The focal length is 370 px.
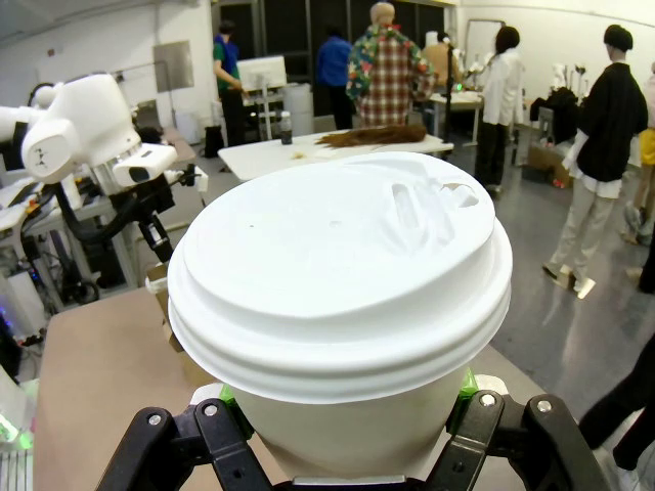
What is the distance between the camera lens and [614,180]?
68.22 inches

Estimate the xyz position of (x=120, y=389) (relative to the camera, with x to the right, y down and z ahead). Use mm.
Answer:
(-402, 260, 612)

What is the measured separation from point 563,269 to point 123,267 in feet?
9.890

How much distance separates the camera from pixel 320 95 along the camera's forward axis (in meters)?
5.542

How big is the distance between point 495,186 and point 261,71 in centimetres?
331.9

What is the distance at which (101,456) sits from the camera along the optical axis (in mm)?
481

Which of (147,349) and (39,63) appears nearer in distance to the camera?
(147,349)

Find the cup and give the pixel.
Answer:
(338, 277)

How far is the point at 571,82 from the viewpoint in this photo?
408.7 centimetres

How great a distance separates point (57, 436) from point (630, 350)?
2585 mm

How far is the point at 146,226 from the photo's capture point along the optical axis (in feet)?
1.688

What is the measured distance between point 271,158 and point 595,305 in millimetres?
2220

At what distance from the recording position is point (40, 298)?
1897 millimetres

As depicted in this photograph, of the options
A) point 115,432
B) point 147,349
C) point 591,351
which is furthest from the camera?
point 591,351

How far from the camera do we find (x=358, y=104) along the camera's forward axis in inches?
96.88

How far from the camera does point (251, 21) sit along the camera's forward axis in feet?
17.111

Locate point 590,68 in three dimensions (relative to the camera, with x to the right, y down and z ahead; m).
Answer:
(3.848, -2.745, 3.982)

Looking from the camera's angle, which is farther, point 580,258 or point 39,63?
point 39,63
